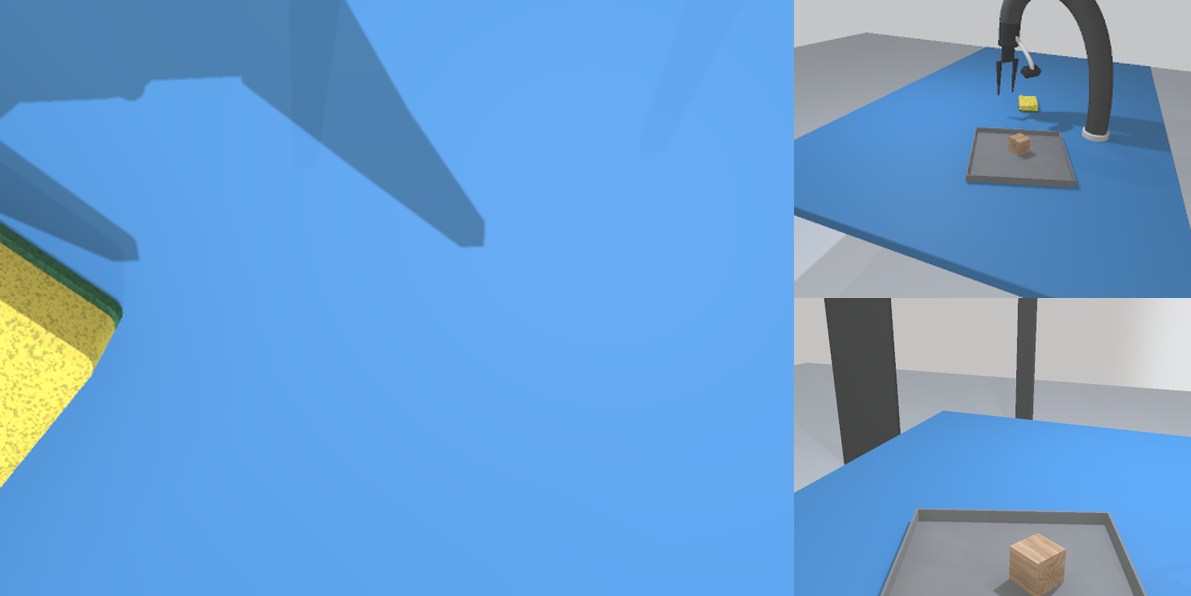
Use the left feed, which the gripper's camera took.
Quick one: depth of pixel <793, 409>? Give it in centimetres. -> 21.9 cm
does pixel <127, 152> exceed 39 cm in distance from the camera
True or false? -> False
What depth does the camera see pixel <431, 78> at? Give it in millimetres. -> 179 mm
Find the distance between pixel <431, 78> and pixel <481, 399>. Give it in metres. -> 0.079 m
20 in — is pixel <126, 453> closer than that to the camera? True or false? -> True
